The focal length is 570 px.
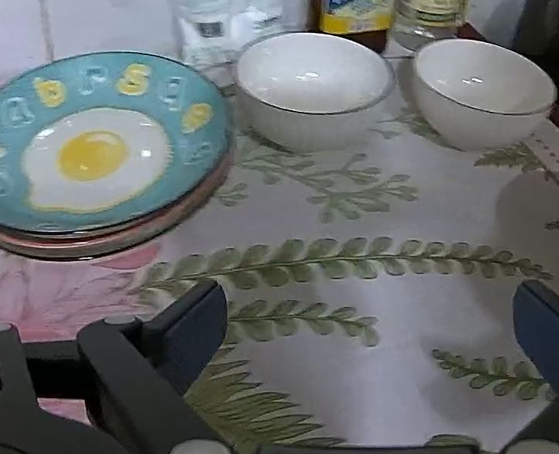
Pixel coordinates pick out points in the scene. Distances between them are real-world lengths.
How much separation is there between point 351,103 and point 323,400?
0.251 meters

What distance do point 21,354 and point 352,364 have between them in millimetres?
239

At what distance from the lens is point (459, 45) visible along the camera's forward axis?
17.95 inches

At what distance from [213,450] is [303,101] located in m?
0.414

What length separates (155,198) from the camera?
35.2 centimetres

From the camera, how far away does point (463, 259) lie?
0.362 metres

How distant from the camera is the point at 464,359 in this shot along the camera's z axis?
0.308 m

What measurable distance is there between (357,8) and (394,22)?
7.3 cm

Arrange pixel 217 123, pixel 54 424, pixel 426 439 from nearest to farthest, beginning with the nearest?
1. pixel 54 424
2. pixel 426 439
3. pixel 217 123

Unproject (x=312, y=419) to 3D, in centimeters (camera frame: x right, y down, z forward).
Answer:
(1.5, 10.0, 28.5)

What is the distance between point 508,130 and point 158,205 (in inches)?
10.09

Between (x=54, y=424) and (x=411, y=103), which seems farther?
(x=411, y=103)

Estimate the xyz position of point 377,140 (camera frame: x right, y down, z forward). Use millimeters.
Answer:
(77, -69, 449)

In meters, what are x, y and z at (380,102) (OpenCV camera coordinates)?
(0.069, -0.086, 0.384)

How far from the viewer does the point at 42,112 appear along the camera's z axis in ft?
1.366

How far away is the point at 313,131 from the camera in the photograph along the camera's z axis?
15.15 inches

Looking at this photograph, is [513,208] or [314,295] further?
[513,208]

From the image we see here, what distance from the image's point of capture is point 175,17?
1.694 feet

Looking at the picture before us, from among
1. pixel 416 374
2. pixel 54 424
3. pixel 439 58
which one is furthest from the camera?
pixel 439 58

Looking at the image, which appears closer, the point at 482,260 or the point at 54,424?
the point at 54,424

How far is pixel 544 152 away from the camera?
446 millimetres

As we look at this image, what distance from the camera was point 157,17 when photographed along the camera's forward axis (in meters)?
0.510

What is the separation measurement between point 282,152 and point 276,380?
192mm
